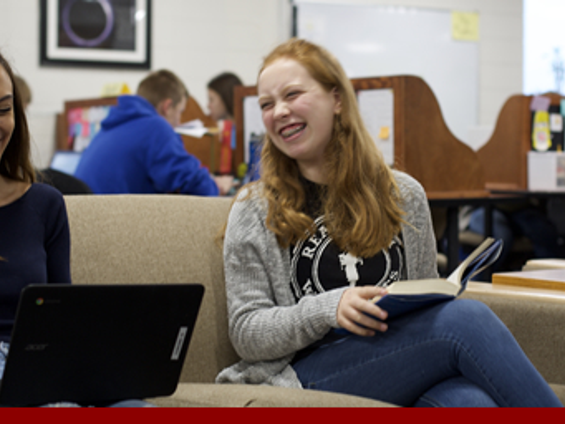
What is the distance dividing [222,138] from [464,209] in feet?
4.14

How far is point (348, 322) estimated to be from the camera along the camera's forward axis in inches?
60.1

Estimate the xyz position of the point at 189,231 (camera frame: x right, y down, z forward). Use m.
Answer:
(-0.19, 0.04, 1.88)

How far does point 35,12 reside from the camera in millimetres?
5851

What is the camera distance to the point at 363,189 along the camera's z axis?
174cm

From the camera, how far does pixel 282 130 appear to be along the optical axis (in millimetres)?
1745

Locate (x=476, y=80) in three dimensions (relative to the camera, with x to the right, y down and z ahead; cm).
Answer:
(150, -102, 712)

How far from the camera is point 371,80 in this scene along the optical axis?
322 centimetres

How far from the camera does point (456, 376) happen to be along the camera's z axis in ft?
5.10

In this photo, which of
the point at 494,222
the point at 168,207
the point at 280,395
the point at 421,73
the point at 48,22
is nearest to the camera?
the point at 280,395

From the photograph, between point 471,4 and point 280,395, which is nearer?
point 280,395

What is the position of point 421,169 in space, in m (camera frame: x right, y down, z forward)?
(0.49, -0.15, 3.28)

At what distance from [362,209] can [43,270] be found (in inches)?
22.5

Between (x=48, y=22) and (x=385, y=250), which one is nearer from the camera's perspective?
(x=385, y=250)

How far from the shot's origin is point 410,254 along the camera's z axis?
1767 millimetres

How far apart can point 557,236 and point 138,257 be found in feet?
9.83

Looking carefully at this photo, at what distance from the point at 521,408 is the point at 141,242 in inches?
31.0

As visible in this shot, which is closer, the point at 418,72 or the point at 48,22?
the point at 48,22

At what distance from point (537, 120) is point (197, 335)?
3.04 m

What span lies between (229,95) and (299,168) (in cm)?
336

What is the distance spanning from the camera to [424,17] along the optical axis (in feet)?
22.9

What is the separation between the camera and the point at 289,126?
5.72 feet

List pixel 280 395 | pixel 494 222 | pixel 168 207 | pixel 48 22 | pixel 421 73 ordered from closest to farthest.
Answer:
pixel 280 395 < pixel 168 207 < pixel 494 222 < pixel 48 22 < pixel 421 73
